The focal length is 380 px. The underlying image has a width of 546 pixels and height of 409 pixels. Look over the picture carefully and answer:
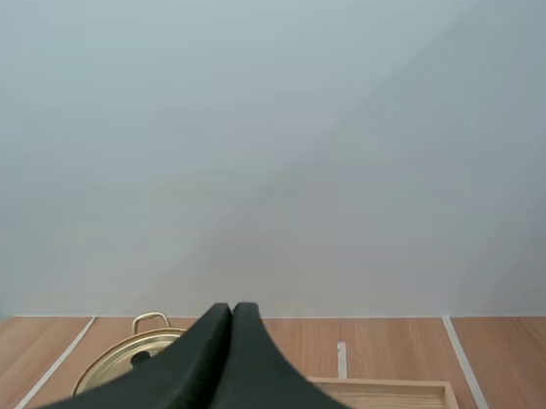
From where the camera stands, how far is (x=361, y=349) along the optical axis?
1.826 feet

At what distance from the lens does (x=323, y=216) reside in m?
0.56

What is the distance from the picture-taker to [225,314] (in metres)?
0.11

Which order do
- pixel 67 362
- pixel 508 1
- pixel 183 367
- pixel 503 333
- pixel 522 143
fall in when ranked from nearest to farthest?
pixel 183 367, pixel 508 1, pixel 522 143, pixel 503 333, pixel 67 362

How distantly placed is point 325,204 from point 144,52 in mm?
317

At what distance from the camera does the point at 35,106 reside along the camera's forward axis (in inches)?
21.79

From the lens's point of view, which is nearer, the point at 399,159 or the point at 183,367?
the point at 183,367

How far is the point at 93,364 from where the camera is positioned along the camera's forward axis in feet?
1.61

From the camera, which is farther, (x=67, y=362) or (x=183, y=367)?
(x=67, y=362)

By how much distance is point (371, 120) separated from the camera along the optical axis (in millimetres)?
497

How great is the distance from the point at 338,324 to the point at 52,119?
53.4 centimetres

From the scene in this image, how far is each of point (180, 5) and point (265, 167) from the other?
22.8 cm

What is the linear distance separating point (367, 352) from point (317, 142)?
312mm

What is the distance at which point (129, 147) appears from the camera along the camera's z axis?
0.56 meters

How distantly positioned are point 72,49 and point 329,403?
581 millimetres

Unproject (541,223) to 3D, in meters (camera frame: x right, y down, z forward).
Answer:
(0.371, 0.026, 0.519)

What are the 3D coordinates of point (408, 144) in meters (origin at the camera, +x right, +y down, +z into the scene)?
(0.178, -0.079, 0.502)

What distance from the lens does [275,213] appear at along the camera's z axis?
0.57m

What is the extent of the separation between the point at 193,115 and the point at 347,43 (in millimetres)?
220

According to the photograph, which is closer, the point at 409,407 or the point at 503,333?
the point at 409,407

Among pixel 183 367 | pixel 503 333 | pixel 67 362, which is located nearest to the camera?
pixel 183 367

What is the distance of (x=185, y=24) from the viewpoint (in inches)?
18.94

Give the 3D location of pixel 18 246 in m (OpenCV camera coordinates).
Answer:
(-0.445, 0.073, 0.666)
